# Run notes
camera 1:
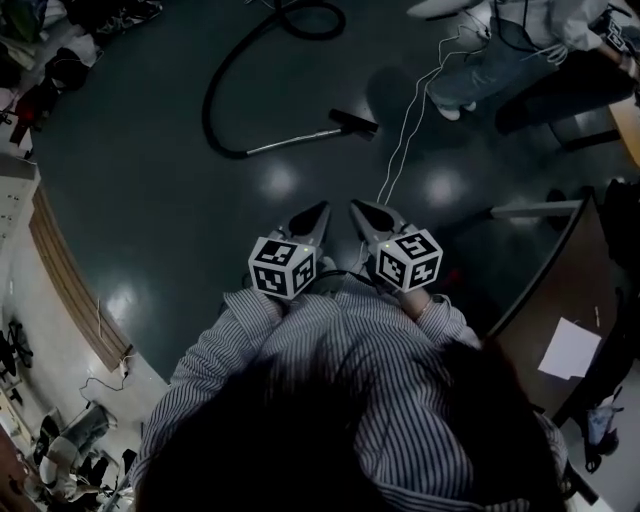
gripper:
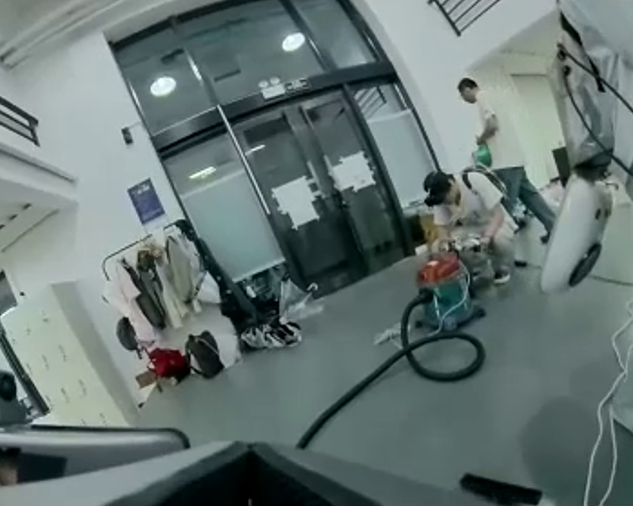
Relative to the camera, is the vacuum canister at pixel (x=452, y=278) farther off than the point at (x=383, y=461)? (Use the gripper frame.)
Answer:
Yes
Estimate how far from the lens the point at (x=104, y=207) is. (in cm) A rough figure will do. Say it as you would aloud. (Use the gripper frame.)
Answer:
Two hundred fifty-nine centimetres
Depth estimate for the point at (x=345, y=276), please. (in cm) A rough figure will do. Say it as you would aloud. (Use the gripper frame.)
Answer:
Three hundred seventy-eight centimetres
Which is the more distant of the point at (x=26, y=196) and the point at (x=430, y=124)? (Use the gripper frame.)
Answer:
The point at (x=430, y=124)
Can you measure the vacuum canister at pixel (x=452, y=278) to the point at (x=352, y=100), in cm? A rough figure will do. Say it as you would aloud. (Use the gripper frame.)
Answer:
Three hundred thirteen centimetres
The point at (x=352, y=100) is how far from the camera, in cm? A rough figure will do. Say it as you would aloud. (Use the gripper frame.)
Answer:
Three hundred eighty centimetres
